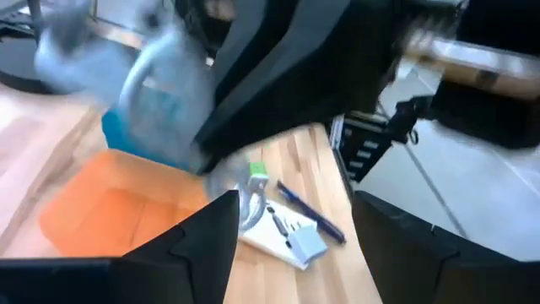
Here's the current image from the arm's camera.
The distance from the camera to point (298, 47) is 4 in.
The distance between the lens and point (288, 163) is 23 in.
In terms of distance to the camera, between point (91, 209) and point (335, 86) the larger belongs to point (91, 209).
The scene depth at point (445, 42) is 4 in.
In this image, the depth of point (393, 227) is roughly 3 in.
